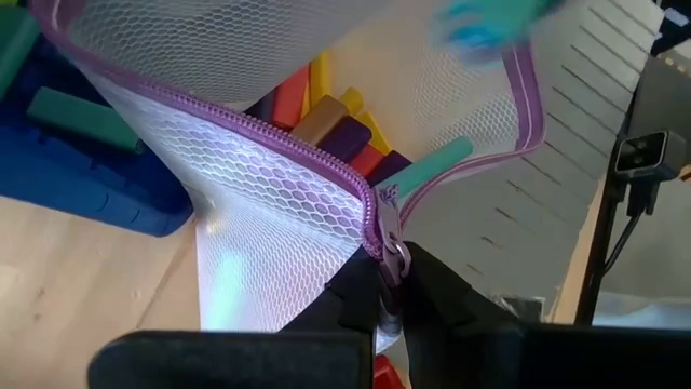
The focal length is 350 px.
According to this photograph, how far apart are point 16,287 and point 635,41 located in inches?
26.52

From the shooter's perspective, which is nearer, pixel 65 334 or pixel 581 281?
pixel 65 334

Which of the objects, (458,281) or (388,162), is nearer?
(458,281)

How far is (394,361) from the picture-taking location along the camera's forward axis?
295mm

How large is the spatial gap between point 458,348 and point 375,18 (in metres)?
0.345

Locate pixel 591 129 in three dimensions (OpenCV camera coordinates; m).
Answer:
(0.274, -0.077, 0.391)

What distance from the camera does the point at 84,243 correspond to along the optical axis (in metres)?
0.257

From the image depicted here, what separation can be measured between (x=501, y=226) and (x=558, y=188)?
0.084 meters

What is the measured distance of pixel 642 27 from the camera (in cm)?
44.1

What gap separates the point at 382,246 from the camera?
0.308 ft

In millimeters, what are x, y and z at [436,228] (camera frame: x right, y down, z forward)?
(82, 29, 326)

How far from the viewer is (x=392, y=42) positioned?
13.15 inches

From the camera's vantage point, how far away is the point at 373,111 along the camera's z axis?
1.036ft

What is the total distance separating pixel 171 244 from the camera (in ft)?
0.890

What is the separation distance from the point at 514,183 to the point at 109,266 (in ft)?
1.203

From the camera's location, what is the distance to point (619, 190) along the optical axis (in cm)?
38.1

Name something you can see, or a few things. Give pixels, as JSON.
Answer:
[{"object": "mesh bag", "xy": [271, 195]}]
